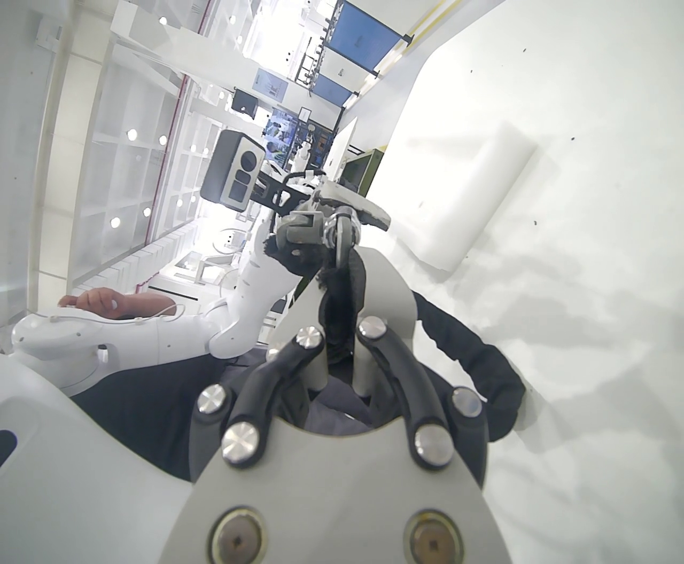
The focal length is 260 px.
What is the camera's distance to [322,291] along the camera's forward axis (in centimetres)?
11.0

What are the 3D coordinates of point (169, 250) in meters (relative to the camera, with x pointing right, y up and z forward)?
(-3.603, 0.482, 5.281)

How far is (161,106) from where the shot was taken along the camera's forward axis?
171.77 inches

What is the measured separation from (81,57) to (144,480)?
4.820 metres

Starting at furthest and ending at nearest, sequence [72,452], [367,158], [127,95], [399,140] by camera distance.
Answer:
[127,95] → [367,158] → [399,140] → [72,452]

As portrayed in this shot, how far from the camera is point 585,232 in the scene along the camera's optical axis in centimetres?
18.7

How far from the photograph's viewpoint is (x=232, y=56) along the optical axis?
3.599 metres

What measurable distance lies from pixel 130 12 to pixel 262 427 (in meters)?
4.761

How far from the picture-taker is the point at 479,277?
0.880ft

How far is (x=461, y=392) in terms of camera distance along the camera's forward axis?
7.2 centimetres

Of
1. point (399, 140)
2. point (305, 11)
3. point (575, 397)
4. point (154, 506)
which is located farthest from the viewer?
point (305, 11)

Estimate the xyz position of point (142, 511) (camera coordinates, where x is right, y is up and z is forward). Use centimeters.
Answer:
(-21.9, -26.3, 25.4)

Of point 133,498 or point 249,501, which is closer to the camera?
point 249,501

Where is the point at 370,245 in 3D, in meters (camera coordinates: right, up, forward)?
(0.064, 0.058, 0.549)

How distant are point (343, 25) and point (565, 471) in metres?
4.695

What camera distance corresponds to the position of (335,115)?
17.237ft

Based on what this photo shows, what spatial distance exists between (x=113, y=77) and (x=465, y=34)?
199.93 inches

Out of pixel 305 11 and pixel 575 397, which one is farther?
pixel 305 11

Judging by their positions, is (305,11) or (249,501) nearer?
(249,501)

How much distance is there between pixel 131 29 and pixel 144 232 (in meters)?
3.465

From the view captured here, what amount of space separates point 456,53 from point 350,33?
4.118 meters

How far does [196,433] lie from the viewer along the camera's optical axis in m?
0.064

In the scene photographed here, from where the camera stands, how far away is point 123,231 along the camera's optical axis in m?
4.556
